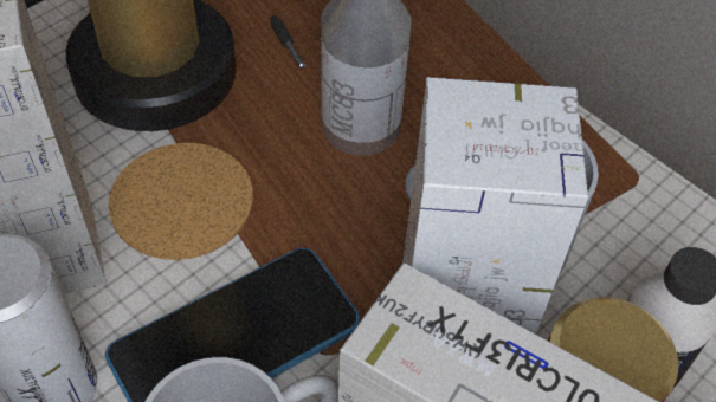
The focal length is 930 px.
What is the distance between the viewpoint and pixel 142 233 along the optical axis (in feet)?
2.111

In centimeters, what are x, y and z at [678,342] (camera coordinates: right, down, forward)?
(18.1, 8.0, 52.0)

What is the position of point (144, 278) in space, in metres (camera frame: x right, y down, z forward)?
(-0.143, 0.052, 0.630)

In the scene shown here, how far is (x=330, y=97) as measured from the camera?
661mm

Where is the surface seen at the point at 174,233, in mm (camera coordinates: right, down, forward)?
(-126, 22, 644)

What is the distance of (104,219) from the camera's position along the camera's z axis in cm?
65.8

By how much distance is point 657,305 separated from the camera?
520 millimetres

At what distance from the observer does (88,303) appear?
2.027ft

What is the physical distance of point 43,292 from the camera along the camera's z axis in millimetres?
472

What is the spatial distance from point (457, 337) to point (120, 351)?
252mm

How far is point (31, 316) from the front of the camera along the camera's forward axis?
0.472 m

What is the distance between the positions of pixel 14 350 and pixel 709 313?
37.5 cm

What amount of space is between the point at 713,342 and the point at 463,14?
34.3 centimetres

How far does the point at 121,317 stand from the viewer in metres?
0.612

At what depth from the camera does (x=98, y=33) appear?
0.675 meters
